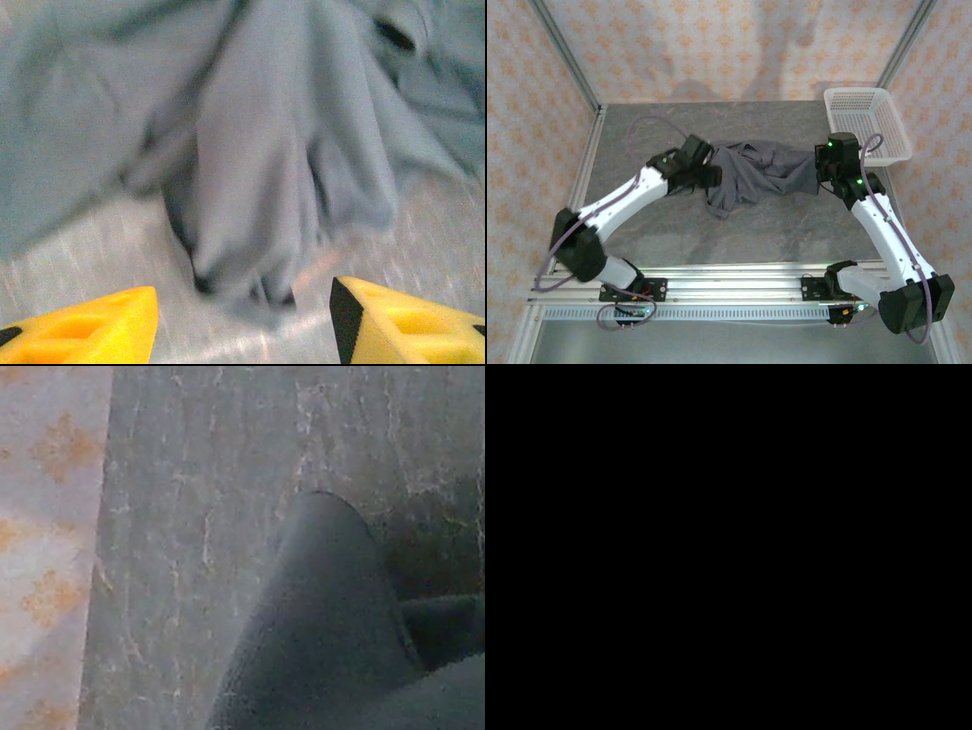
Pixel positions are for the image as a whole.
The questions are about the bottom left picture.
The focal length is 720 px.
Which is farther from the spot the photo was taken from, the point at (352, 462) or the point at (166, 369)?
The point at (166, 369) is the more distant one.

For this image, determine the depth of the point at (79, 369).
Approximately 545mm.

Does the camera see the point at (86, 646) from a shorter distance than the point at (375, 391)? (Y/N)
N.

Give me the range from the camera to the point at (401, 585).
367mm from the camera.

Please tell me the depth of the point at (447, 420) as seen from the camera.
I'd say 332mm.

